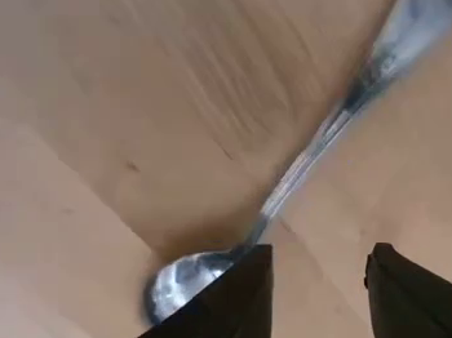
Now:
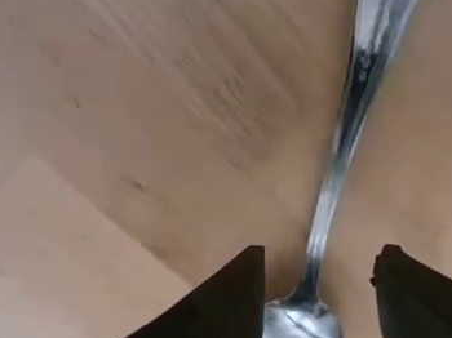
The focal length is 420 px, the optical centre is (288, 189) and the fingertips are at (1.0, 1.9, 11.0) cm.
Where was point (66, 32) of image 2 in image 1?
[84, 13]
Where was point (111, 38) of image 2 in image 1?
[129, 23]
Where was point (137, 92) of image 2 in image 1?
[145, 77]
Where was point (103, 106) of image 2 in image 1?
[109, 87]
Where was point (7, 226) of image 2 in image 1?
out of view
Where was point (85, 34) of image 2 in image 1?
[104, 17]
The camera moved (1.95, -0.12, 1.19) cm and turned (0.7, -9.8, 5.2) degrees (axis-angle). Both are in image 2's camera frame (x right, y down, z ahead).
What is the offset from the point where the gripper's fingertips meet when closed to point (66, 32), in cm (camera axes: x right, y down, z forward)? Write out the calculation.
Same point in image 1: (84, 13)
Lens distortion: small
Without the rotation = (84, 13) rotated by (-0.7, 9.8, -5.2) degrees = (154, 45)
Disparity in x = 154 − 66 = 88 px
Pixels from centre = 154 − 288 = -134 px
Depth = (focal length × move right − pixels from centre × move ahead) ÷ disparity = (420 × 1.95 − (-134) × 1.19) ÷ 88 = (819 − (-159.46)) ÷ 88 = 978.46 ÷ 88 = 11.1 cm
Right of the camera = (x − centre x) × depth ÷ focal length = (66 − 288) × 11.1 ÷ 420 = -5.9 cm
Down from the camera = (y − centre y) × depth ÷ focal length = (32 − 189) × 11.1 ÷ 420 = -4.1 cm
Offset = (right, down, depth) − fingertips = (-5.9, -4.1, 11.1) − (1.0, 1.9, 11.0) = (-6.9, -6.0, 0.1) cm
If I closed now, would that point be between the fingertips? no
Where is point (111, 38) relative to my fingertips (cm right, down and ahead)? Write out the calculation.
Same point in image 1: (129, 23)
Lens distortion: small
Without the rotation = (129, 23) rotated by (-0.7, 9.8, -5.2) degrees = (194, 48)
Disparity in x = 194 − 111 = 83 px
Pixels from centre = 194 − 288 = -94 px
Depth = (focal length × move right − pixels from centre × move ahead) ÷ disparity = (420 × 1.95 − (-94) × 1.19) ÷ 83 = (819 − (-111.86)) ÷ 83 = 930.86 ÷ 83 = 11.2 cm
Right of the camera = (x − centre x) × depth ÷ focal length = (111 − 288) × 11.2 ÷ 420 = -4.7 cm
Down from the camera = (y − centre y) × depth ÷ focal length = (38 − 189) × 11.2 ÷ 420 = -4.0 cm
Offset = (right, down, depth) − fingertips = (-4.7, -4.0, 11.2) − (1.0, 1.9, 11.0) = (-5.7, -5.9, 0.2) cm
If I closed now, would that point be between the fingertips? no
